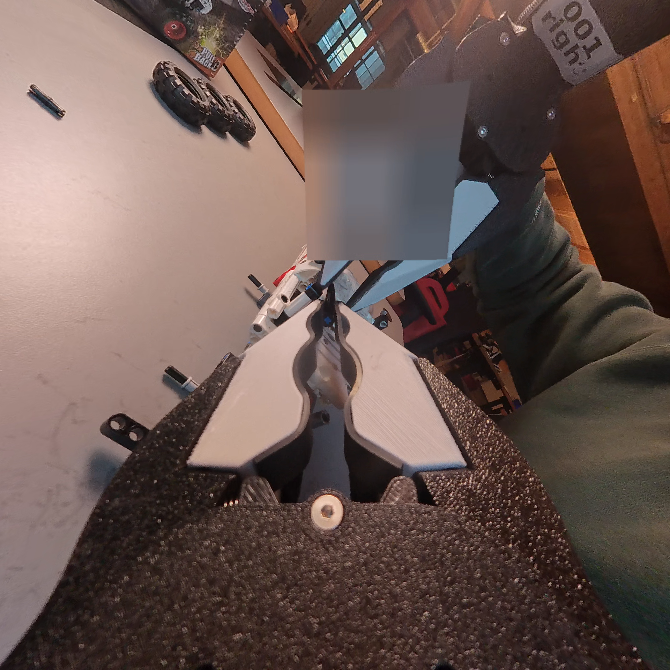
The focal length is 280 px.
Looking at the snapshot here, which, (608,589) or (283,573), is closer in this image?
(283,573)

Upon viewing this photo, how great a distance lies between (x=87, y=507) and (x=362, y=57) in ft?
19.99

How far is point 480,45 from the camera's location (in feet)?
0.45

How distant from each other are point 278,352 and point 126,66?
0.35 meters

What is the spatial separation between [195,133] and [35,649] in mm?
392

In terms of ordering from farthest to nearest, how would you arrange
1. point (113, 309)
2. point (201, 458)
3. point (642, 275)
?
1. point (642, 275)
2. point (113, 309)
3. point (201, 458)

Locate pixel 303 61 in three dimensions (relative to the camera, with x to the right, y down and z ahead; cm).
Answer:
(-38.0, -332.8, 342.2)

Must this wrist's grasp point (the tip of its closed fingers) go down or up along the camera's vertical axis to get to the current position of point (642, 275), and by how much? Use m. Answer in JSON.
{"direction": "up", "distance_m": 0.718}

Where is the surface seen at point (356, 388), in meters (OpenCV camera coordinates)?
(0.007, 0.017, 0.086)

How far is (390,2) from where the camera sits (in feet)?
13.64

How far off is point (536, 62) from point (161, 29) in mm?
447

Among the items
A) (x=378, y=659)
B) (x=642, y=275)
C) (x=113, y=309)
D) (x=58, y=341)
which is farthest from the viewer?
(x=642, y=275)

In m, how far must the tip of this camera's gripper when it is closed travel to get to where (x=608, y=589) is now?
0.24

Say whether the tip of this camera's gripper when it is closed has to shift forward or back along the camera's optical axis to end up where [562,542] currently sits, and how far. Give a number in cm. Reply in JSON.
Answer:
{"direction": "back", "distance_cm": 10.1}

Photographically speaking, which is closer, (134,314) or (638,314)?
(134,314)

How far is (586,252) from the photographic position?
4738 mm

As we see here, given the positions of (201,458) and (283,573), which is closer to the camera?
(283,573)

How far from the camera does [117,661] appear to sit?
37mm

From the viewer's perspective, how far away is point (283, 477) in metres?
0.07

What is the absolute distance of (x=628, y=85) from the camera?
104.97 inches

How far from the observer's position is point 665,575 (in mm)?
160

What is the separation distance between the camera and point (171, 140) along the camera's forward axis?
10.34 inches

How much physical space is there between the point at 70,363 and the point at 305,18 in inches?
212.99

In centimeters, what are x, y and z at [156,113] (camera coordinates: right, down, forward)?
(-16.7, -20.8, 26.4)

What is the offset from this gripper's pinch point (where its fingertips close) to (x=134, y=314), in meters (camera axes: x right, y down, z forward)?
(-0.108, 0.003, 0.000)

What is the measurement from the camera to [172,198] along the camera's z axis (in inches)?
8.84

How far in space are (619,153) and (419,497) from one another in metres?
4.57
